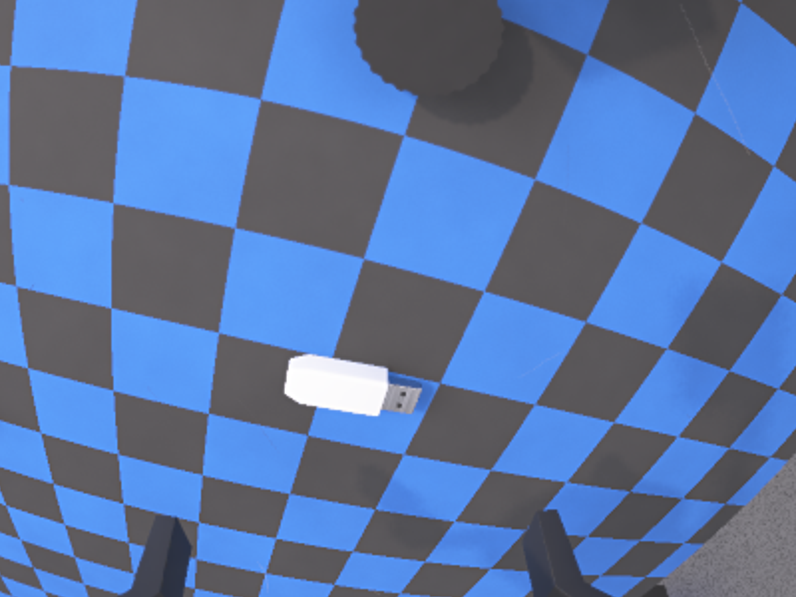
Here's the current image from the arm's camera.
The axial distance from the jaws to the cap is 5.4 cm.
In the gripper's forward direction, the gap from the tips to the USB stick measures 5.5 cm.
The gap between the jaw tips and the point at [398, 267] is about 7.8 cm.
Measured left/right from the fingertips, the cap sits 1.7 cm to the right.
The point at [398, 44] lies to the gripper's right.
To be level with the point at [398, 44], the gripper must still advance 5.4 cm.
